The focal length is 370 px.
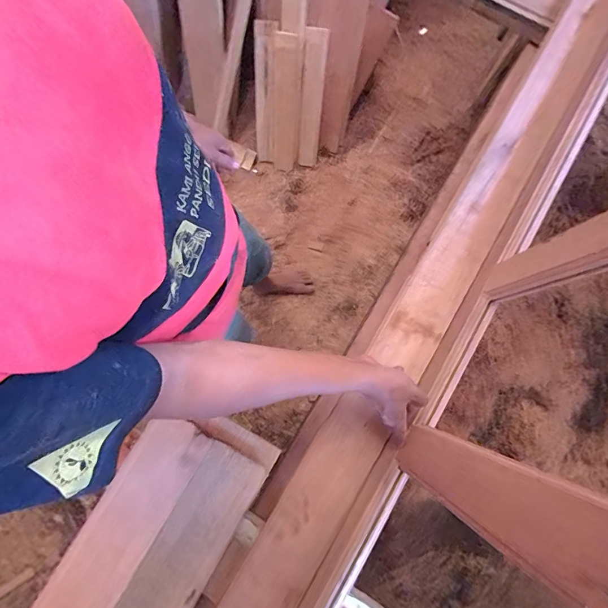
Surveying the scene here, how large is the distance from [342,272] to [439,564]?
105.1 centimetres

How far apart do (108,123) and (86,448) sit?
0.24 metres

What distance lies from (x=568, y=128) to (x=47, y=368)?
0.93 m

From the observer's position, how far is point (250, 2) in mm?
1302

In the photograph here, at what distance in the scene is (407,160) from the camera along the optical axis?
5.265 ft

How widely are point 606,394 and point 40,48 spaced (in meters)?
1.50

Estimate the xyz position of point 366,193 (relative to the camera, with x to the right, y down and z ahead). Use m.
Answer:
(0.270, -0.478, 1.606)

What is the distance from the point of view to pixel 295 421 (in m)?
1.47

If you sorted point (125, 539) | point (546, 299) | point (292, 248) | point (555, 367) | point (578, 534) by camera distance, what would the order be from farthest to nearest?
point (292, 248) → point (546, 299) → point (555, 367) → point (125, 539) → point (578, 534)

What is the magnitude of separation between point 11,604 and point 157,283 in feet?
6.16

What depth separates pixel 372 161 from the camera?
1.64m

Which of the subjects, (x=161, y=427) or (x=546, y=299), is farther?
(x=546, y=299)

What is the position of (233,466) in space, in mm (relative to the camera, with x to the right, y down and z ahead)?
(-118, 272, 621)

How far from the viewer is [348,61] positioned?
52.30 inches

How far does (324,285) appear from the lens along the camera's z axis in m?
1.57

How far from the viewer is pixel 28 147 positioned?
6.97 inches

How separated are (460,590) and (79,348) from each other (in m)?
1.29

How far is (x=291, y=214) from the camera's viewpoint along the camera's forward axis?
1.62m

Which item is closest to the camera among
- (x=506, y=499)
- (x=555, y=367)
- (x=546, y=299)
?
(x=506, y=499)

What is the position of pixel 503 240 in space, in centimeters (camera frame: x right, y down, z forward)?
(37.1, -11.8, 69.0)

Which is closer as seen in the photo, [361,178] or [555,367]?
[555,367]

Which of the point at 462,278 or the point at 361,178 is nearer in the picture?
the point at 462,278

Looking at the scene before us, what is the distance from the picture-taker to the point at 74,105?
20.4 cm
